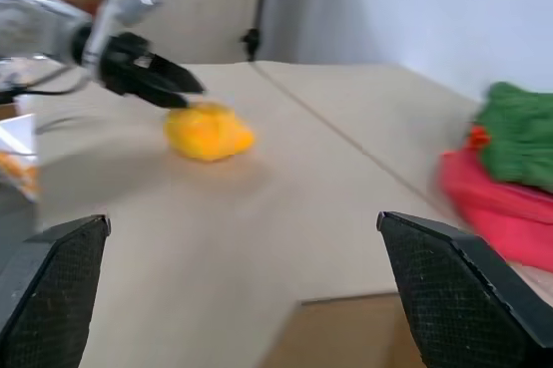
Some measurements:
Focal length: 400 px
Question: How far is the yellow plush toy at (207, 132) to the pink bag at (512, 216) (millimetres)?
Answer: Roughly 317mm

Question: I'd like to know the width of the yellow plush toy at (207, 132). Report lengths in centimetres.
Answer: Roughly 9cm

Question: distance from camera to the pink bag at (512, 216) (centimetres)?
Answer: Roughly 38cm

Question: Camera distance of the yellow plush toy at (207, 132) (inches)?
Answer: Roughly 17in

